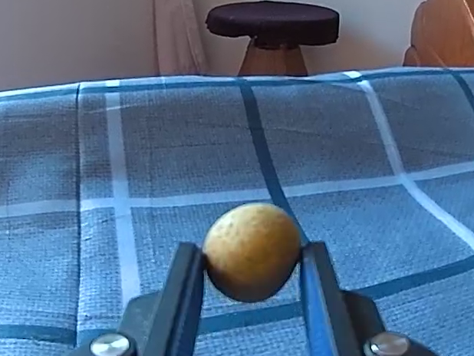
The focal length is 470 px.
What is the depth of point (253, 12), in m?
2.08
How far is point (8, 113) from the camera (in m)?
0.32
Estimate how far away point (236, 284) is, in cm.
11.2
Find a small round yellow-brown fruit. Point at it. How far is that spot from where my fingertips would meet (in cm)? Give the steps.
Where the fingertips would meet: at (249, 260), depth ≈ 13.1 cm
Small round yellow-brown fruit: at (253, 248), depth ≈ 11.3 cm
Forward = object depth - fingertip depth = 11.3 - 13.1 = -1.8 cm
Right of the fingertips ≈ 0.1 cm
Down from the fingertips ≈ -0.8 cm
Distance = √(forward² + right² + down²) = √((-1.8)² + 0.1² + (-0.8)²) = 2.0 cm
